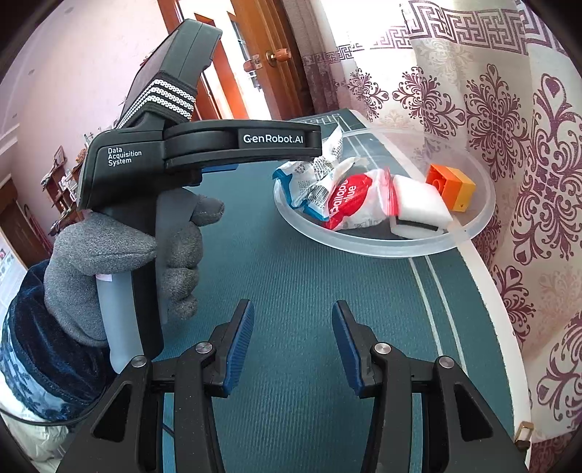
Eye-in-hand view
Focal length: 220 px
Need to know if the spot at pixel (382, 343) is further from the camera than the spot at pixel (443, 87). No.
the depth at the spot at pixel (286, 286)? About 0.177 meters.
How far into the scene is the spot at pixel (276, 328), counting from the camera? About 0.154 meters.
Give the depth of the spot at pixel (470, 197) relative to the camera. About 0.156 meters.
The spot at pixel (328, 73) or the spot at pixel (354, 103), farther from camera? The spot at pixel (328, 73).
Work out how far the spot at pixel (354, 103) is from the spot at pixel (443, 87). About 0.512 meters.
